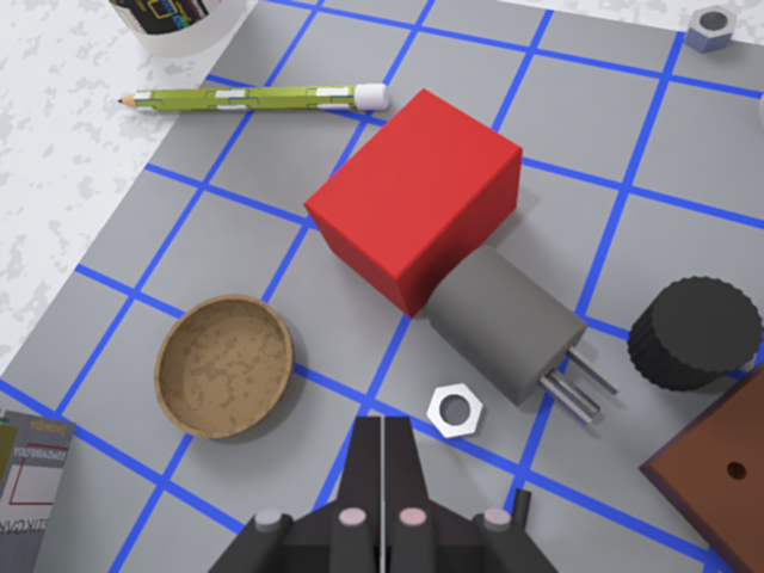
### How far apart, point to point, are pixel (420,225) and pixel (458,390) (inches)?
~2 in

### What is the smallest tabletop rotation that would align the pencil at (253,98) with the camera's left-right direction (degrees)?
~8 degrees

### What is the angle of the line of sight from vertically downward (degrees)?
~25 degrees

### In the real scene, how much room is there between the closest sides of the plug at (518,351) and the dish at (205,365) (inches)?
~2 in

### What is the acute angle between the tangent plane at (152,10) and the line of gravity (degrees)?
~0 degrees

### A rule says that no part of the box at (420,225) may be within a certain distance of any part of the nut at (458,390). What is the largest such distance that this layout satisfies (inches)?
~1 in

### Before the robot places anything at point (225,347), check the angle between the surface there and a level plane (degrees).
~0 degrees

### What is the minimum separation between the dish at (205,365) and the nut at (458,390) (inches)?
~2 in

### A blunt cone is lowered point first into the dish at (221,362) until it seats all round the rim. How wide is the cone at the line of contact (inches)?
~2 in

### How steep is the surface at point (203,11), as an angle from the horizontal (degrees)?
~90 degrees

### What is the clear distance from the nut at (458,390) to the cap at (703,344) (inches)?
~2 in

